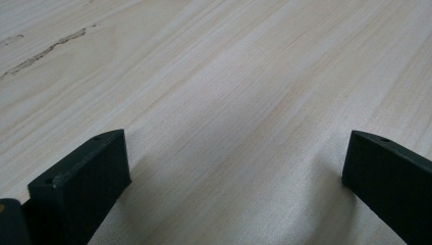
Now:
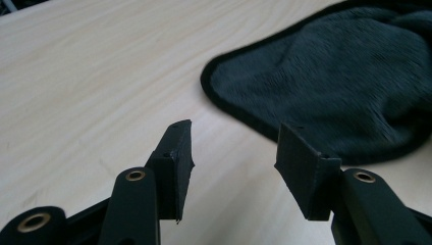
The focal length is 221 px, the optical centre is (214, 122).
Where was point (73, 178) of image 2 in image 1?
out of view
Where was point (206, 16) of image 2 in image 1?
out of view
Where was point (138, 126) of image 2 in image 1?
out of view
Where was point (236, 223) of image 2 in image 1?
out of view
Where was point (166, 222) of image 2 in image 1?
out of view
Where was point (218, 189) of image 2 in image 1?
out of view
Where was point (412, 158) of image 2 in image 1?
out of view
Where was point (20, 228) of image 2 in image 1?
on the gripper
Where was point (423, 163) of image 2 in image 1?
out of view
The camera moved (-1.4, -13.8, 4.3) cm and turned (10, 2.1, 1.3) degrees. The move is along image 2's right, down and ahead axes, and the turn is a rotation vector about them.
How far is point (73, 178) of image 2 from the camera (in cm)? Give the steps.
Same point in image 1: out of view, so can't triangulate
Depth ≈ 14.9 cm
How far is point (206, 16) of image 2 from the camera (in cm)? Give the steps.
Same point in image 1: out of view, so can't triangulate
Depth ≈ 28.1 cm
